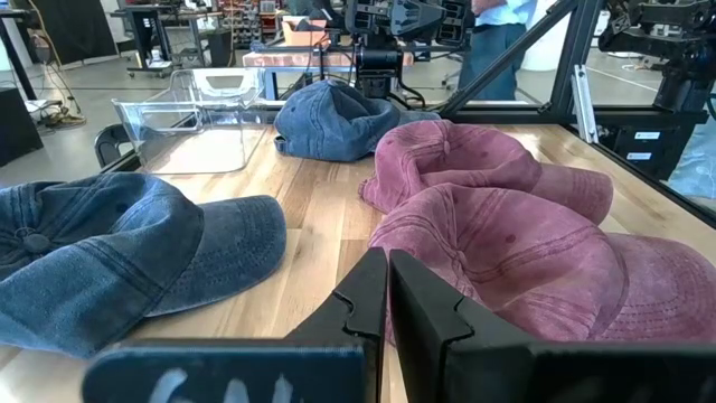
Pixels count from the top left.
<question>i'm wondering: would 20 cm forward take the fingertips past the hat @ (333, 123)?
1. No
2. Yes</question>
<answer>1</answer>
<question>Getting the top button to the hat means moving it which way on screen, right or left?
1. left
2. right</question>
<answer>2</answer>
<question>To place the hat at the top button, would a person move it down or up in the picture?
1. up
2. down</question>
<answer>2</answer>
